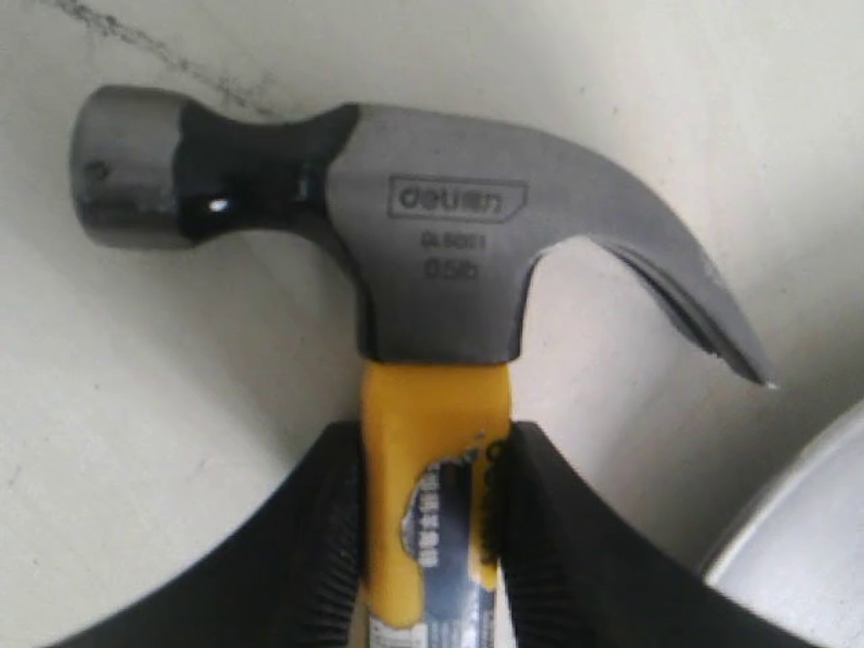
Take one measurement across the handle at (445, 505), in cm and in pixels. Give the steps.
Real span ≈ 2.0 cm
Edges: (367, 505), (496, 505)
Span in the image = 496 − 367 = 129 px
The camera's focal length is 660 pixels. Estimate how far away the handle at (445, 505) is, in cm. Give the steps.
Depth = focal length × real span / span in the image = 660 × 2.0 / 129 = 10.2 cm
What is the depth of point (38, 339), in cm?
10.8
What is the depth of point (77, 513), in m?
0.12
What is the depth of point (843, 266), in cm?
12.6
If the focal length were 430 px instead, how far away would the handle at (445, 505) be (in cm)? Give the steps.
Depth = focal length × real span / span in the image = 430 × 2.0 / 129 = 6.7 cm
